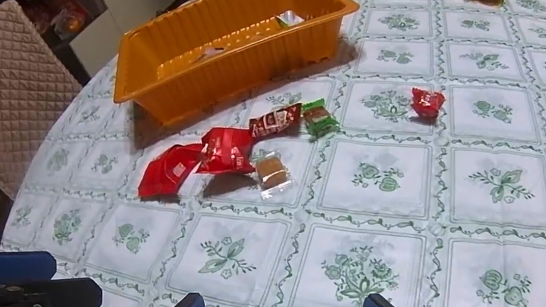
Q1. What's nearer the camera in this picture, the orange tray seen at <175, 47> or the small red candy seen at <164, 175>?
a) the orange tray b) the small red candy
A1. b

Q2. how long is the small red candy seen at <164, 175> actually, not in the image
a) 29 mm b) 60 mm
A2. b

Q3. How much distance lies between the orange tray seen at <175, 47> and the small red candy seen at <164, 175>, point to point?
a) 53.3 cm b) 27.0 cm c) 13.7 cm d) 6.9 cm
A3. b

